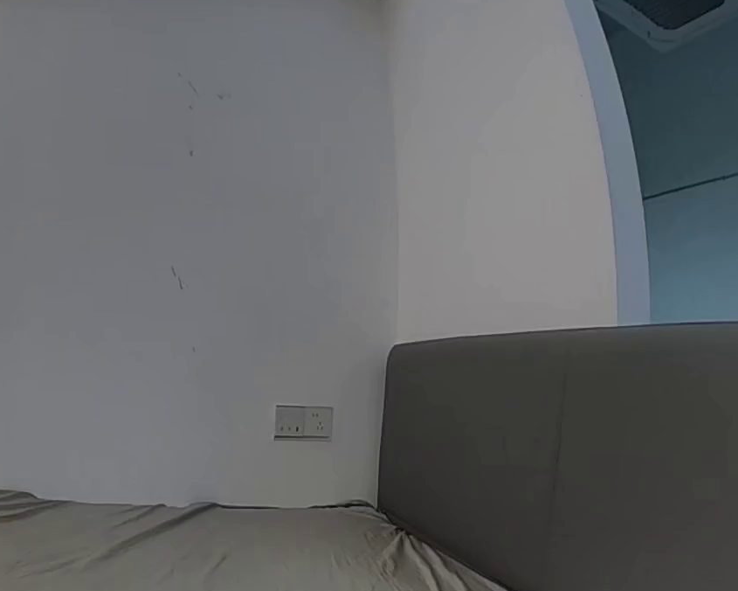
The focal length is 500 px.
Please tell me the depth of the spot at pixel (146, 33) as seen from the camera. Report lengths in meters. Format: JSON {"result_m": 1.41}
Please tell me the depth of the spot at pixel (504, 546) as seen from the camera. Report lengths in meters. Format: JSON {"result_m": 0.89}
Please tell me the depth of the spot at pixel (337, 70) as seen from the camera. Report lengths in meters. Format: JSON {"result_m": 1.65}
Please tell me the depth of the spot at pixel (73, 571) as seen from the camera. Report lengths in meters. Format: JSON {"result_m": 0.67}
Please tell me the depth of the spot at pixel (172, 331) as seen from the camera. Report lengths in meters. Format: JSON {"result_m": 1.29}
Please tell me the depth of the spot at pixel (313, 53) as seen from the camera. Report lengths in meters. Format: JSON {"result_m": 1.63}
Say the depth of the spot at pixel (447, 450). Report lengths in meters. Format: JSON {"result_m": 1.14}
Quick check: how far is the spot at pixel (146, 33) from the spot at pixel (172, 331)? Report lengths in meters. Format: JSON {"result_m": 1.00}
